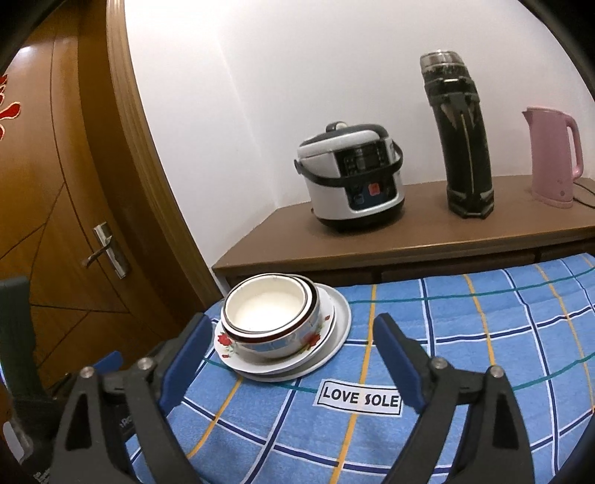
Input: dist the spot at column 255, row 197 to the spot at column 362, row 359 (centimeters)?
Output: 60.6 centimetres.
Input: what is distance of the spot at column 329, row 153 to the camera
I need it in centimeters.
Output: 37.3 centimetres.
Input: Is the spot at column 353, row 106 at less than 40 centimetres from the camera? Answer yes or no.
Output: No.
Input: depth check: the spot at column 255, row 197 vs the spot at column 420, row 374, which is farther
Output: The spot at column 255, row 197.
Input: How far from the camera would you say the spot at column 362, row 359 is (centimeters)?
Output: 24.4 centimetres.
Input: What's the camera depth reading for the spot at column 298, row 333 (centimeters)?
Output: 23.4 centimetres.
